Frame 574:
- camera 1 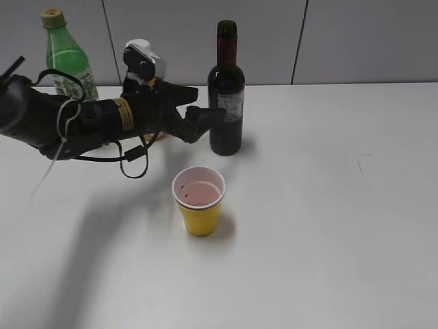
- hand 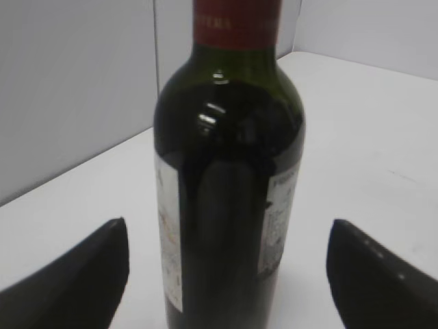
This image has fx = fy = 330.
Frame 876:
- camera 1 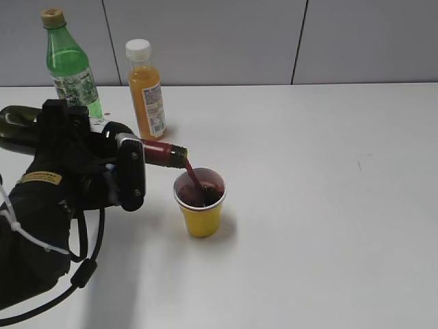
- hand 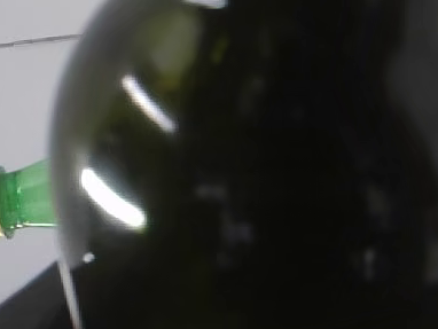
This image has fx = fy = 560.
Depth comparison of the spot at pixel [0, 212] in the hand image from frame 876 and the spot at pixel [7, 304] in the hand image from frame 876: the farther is the spot at pixel [0, 212] in the hand image from frame 876.
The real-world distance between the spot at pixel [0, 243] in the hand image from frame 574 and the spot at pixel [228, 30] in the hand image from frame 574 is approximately 0.232 m.
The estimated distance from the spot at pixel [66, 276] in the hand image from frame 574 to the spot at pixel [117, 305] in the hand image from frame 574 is 0.036 m.
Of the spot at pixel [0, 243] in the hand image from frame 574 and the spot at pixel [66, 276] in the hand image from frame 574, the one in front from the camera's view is the spot at pixel [66, 276] in the hand image from frame 574.
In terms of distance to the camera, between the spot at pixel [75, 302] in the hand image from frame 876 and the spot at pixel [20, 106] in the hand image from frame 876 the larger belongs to the spot at pixel [20, 106] in the hand image from frame 876.
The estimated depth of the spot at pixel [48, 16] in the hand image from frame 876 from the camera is 0.431 m.
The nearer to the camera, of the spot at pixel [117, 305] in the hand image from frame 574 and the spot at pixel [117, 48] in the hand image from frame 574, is the spot at pixel [117, 305] in the hand image from frame 574.
